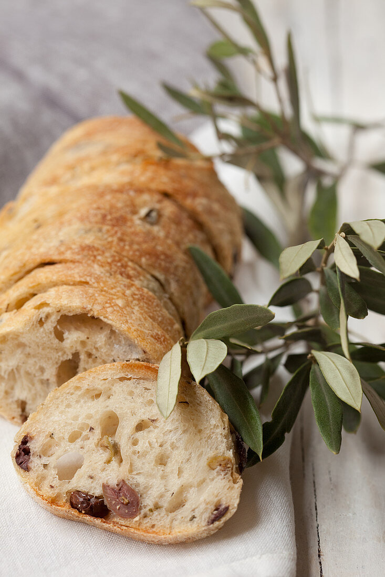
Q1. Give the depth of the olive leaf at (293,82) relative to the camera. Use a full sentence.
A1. From where the picture was taken, the olive leaf at (293,82) is about 50.3 centimetres away.

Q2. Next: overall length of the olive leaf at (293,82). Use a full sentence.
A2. In the real world, the longest dimension of the olive leaf at (293,82) is about 5.5 centimetres.

